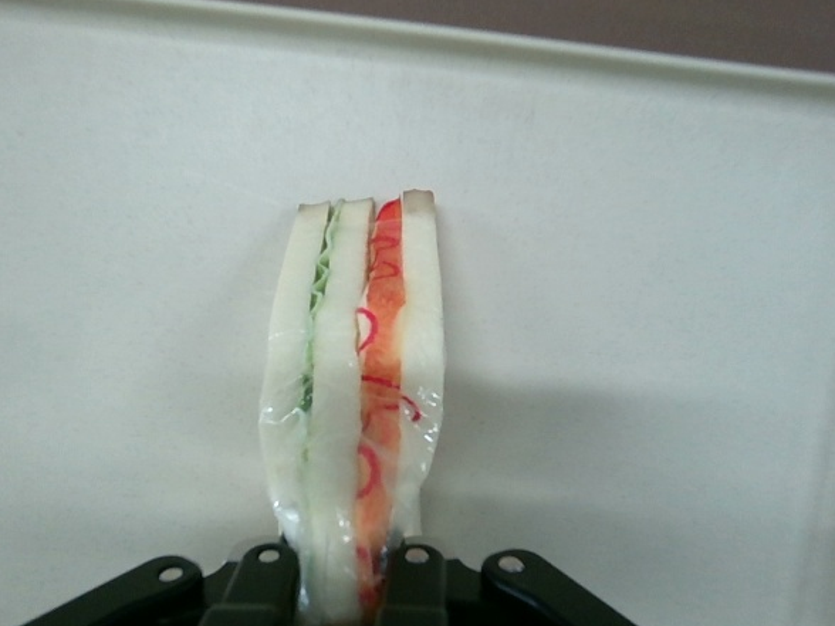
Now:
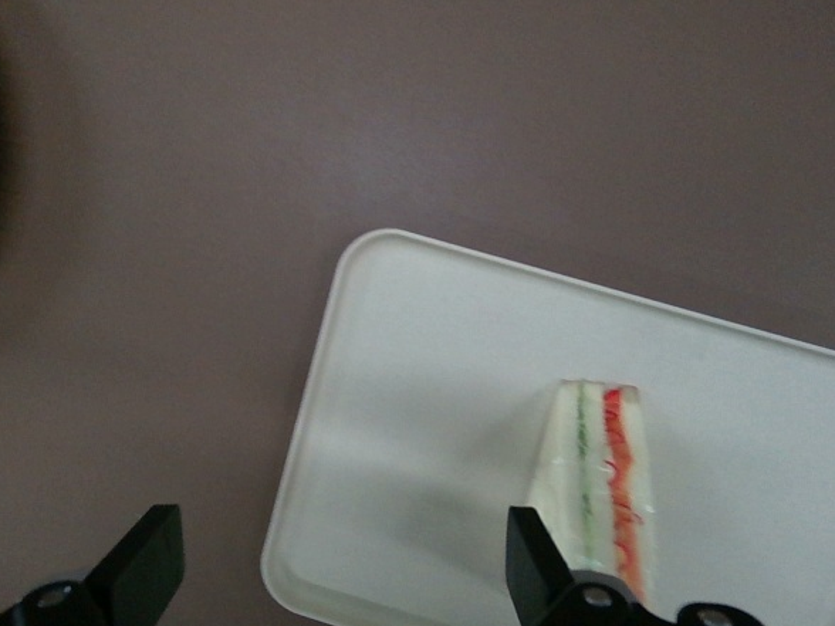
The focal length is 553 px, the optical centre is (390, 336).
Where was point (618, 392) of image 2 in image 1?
[398, 203]
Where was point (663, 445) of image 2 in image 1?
[498, 290]
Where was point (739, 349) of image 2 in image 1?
[591, 101]
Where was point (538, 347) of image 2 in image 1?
[254, 154]
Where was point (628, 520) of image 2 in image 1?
[390, 407]
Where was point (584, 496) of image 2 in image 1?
[304, 379]
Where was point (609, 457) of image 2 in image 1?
[366, 304]
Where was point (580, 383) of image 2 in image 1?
[331, 206]
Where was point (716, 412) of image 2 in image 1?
[574, 218]
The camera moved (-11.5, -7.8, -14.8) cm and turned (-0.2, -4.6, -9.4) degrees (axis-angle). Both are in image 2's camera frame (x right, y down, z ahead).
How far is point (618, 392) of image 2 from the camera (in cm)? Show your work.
Same point in image 1: (398, 203)
Lens distortion: small
With the camera's turn undone = (398, 203) rotated by (0.2, 4.6, 9.4) degrees = (464, 207)
Disparity in y = 207 - 392 = -185 px
Pixels from centre = 207 - 336 = -129 px
Depth = (focal length * move down - pixels from centre * move ahead) / disparity = (553 * (-7.8) - (-129) * (-14.8)) / (-185) = (-4313.4 - 1909.2) / (-185) = -6222.6 / (-185) = 33.6 cm
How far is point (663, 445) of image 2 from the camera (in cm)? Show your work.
Same point in image 1: (498, 290)
Lens distortion: small
With the camera's turn undone = (498, 290) rotated by (0.2, 4.6, 9.4) degrees = (551, 309)
Disparity in y = 309 - 445 = -136 px
Pixels from centre = 309 - 336 = -27 px
Depth = (focal length * move down - pixels from centre * move ahead) / disparity = (553 * (-7.8) - (-27) * (-14.8)) / (-136) = (-4313.4 - 399.6) / (-136) = -4713 / (-136) = 34.7 cm
